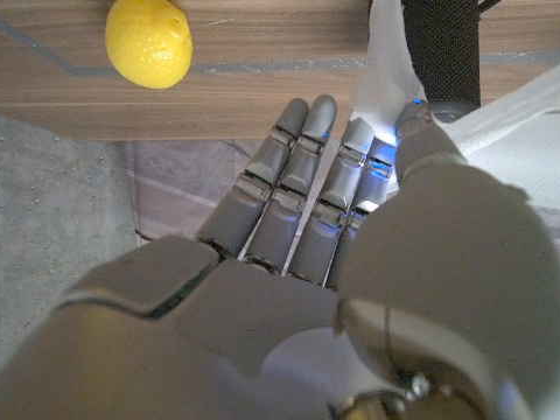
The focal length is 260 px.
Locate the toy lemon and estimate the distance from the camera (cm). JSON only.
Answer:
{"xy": [148, 41], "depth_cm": 20.5}

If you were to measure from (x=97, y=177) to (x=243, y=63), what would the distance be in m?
0.506

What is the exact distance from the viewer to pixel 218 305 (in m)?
0.061

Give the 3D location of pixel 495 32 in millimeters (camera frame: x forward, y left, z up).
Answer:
(221, -202, 155)

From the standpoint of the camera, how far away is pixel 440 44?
158mm

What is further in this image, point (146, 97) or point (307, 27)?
point (146, 97)

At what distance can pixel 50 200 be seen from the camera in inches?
21.51

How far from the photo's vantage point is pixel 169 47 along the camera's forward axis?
0.208 m

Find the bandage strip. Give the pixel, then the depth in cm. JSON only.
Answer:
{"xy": [387, 58], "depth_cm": 11.5}

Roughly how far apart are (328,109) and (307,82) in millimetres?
224

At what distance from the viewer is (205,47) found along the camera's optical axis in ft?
0.902

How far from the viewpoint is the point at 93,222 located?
633 millimetres

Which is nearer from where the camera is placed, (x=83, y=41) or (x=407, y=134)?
(x=407, y=134)

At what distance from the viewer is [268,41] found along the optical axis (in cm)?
26.1

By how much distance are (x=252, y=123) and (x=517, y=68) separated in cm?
37.8

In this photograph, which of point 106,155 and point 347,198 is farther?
point 106,155

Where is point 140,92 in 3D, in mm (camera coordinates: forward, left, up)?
(382, 182, 144)

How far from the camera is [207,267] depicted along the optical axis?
70mm

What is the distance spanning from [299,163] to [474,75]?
0.473 ft
